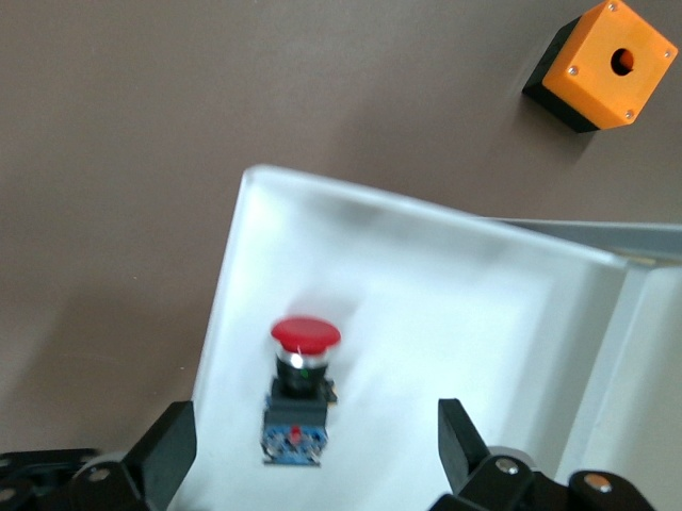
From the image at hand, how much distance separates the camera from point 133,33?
1.110ft

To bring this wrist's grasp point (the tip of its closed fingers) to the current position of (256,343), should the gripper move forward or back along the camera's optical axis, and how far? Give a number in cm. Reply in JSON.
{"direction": "forward", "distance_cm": 10.1}

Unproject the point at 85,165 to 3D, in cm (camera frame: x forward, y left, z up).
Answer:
(35.0, 22.0, 7.9)

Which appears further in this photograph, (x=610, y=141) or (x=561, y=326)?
(x=610, y=141)

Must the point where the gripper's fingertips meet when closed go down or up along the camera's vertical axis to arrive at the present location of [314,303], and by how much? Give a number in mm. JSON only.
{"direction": "up", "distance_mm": 30}

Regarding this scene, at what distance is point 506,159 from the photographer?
0.40 m

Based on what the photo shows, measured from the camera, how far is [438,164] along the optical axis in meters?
0.39

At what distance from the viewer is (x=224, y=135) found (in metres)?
0.36

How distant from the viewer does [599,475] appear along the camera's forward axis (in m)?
0.10

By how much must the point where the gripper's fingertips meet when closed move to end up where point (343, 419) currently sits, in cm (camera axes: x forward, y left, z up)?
(11.6, -1.1, -5.1)

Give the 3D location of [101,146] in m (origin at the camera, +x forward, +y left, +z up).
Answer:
(0.349, 0.206, 0.095)

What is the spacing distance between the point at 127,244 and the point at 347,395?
239 millimetres

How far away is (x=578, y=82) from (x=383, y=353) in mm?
273

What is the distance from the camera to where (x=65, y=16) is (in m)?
0.33

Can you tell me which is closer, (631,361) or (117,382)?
(631,361)

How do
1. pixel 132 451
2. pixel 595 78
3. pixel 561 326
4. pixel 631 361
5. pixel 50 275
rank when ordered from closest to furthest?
pixel 132 451
pixel 631 361
pixel 561 326
pixel 595 78
pixel 50 275

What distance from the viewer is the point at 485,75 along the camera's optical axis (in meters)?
0.38

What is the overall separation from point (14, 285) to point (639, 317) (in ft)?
1.53

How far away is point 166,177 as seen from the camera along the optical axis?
1.182 feet

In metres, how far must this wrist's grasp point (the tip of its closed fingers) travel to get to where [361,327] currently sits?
0.11

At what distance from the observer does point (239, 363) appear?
266 millimetres

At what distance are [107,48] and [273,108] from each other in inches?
5.59

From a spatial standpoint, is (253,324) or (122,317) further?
(122,317)

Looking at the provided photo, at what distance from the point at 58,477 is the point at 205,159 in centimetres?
29.6

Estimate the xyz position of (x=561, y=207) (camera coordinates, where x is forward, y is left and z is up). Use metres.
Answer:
(0.414, -0.220, 0.051)

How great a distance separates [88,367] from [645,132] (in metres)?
0.59

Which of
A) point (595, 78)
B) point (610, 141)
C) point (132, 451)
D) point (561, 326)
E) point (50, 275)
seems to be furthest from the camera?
point (610, 141)
